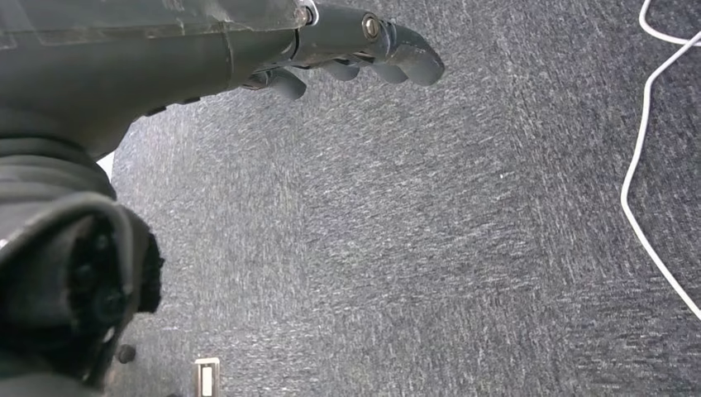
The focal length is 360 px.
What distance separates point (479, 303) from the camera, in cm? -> approx. 57 centimeters
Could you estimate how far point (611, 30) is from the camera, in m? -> approx. 0.53 meters
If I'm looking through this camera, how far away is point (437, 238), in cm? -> approx. 63 centimeters
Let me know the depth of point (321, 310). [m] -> approx. 0.76 meters
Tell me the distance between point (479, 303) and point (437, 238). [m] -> approx. 0.13 meters
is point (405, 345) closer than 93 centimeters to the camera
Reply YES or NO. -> YES
